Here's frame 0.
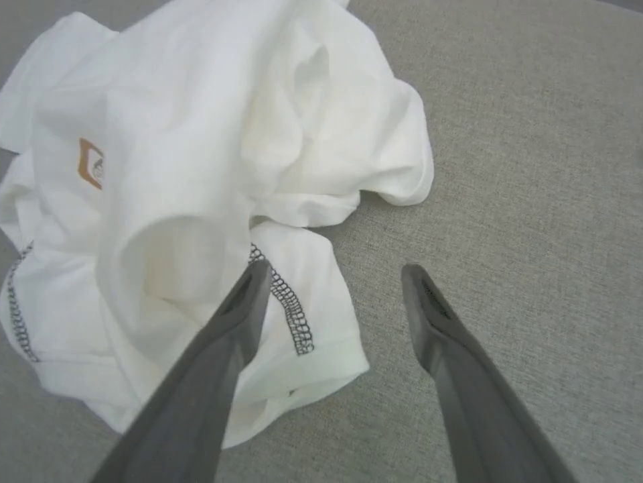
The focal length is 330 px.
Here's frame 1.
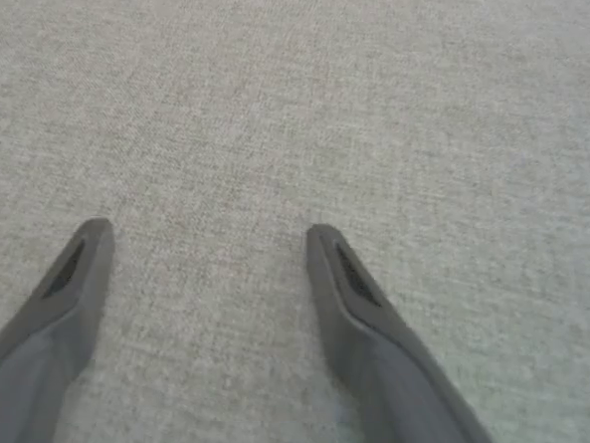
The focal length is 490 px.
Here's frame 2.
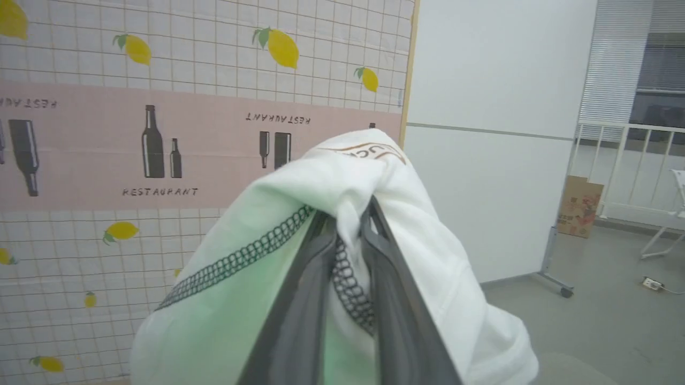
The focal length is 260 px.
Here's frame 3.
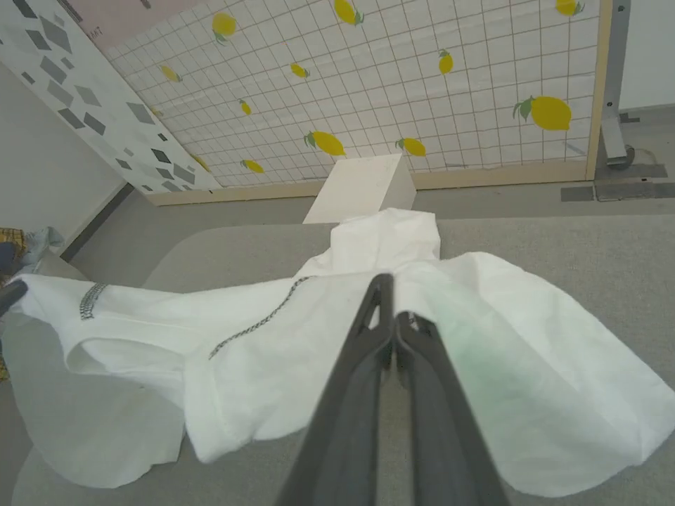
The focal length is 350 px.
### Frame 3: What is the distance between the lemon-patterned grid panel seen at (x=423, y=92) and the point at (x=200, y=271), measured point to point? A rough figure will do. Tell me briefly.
About 613 millimetres.

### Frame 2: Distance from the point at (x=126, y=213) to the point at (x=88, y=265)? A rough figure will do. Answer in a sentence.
I'd say 187 millimetres.

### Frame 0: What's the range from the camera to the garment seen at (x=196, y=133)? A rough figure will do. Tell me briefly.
Approximately 88 millimetres.

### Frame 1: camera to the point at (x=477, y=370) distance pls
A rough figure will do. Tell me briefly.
Close to 96 millimetres.

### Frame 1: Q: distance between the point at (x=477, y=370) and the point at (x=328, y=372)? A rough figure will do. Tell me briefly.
Close to 26 millimetres.

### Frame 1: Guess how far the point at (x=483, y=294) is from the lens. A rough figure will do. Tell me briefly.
107 millimetres.

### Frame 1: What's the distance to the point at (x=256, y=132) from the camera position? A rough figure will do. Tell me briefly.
About 130 millimetres from the camera.

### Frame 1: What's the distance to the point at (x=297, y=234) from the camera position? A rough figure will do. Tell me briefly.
Somewhere near 109 millimetres.

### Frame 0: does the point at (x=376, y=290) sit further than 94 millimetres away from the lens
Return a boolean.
true

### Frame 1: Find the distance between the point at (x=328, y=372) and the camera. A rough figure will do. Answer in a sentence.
The depth is 90 millimetres.

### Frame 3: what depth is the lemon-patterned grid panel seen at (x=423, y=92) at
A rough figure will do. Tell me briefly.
784 millimetres, roughly.

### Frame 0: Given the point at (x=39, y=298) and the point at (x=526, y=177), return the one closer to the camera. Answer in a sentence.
The point at (x=39, y=298) is closest.

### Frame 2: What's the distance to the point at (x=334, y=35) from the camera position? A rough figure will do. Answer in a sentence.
The camera is 572 millimetres from the point at (x=334, y=35).

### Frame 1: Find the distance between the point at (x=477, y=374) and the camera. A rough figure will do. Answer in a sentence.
It's 95 millimetres away.

